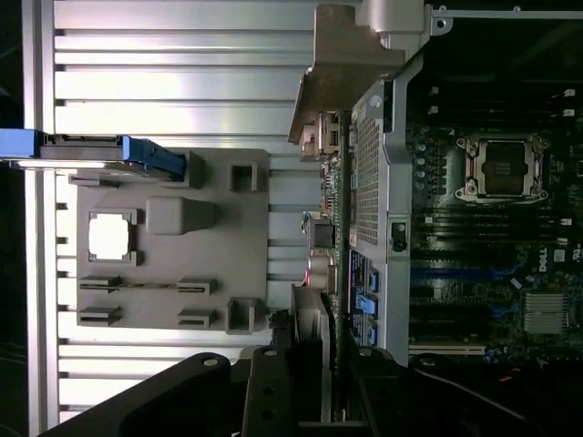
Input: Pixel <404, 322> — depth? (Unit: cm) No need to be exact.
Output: 24
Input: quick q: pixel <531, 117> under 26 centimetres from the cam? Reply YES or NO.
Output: NO
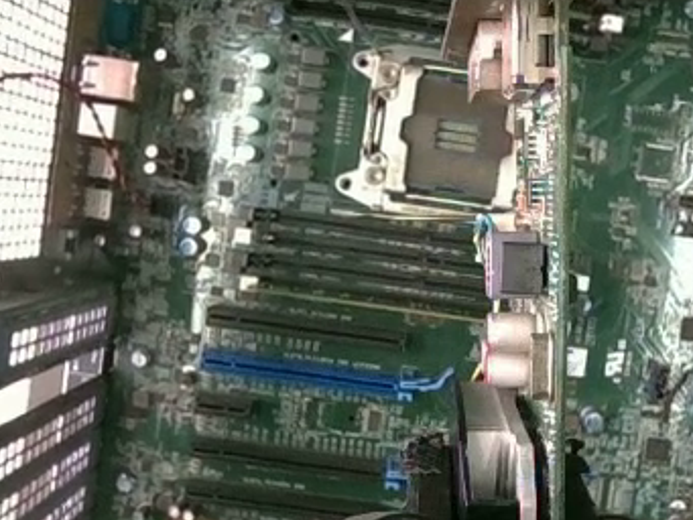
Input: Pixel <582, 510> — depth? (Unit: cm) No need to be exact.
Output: 12
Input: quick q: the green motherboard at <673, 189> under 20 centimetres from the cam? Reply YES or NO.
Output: NO
